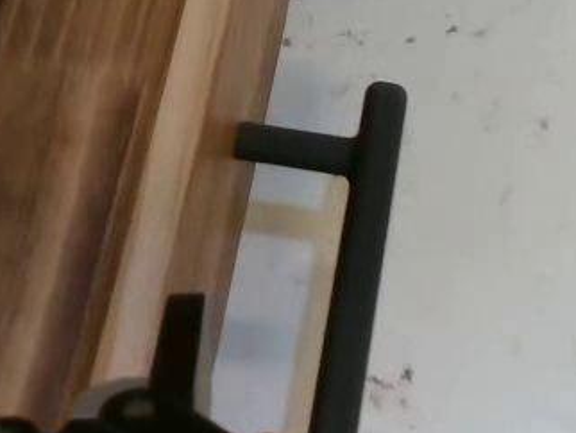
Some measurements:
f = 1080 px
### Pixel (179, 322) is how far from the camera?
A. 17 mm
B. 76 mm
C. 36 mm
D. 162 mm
D

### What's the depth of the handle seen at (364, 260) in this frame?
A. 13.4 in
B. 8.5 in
A

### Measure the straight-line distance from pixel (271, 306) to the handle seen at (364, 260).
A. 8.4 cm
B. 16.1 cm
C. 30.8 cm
A

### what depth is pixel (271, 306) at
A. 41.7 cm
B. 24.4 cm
A

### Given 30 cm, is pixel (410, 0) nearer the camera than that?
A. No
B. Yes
A

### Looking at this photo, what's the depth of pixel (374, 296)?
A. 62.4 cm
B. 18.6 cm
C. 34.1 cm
C

